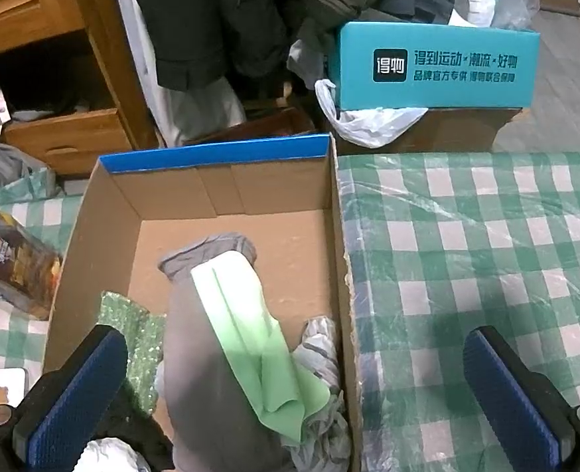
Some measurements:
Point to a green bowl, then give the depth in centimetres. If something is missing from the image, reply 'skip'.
skip
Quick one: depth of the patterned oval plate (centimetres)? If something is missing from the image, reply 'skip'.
skip
If I'm looking through this camera, how far away is point <500, 345> (centimetres)?
9.4 cm
What depth would a depth sensor at the camera report for point <200, 48> (centimetres)?
55.8 cm
